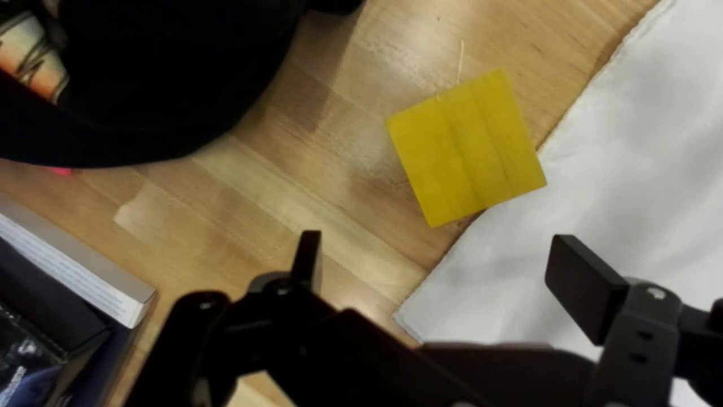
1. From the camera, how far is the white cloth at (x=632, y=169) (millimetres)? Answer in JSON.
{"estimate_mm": 201}
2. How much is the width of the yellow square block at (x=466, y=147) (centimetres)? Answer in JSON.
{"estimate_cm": 5.0}
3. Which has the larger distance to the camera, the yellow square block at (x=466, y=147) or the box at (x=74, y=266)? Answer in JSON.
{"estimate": "box"}
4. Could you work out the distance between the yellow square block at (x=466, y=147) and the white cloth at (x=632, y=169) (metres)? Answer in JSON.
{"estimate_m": 0.097}
